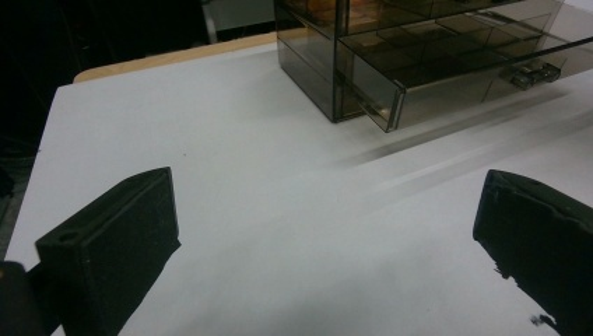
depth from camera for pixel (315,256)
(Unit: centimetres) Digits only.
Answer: 16.6
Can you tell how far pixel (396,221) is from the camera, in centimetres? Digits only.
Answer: 18.0
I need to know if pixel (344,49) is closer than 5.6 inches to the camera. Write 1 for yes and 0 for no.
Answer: 0
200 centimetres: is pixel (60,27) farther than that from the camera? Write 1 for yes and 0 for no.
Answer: 0
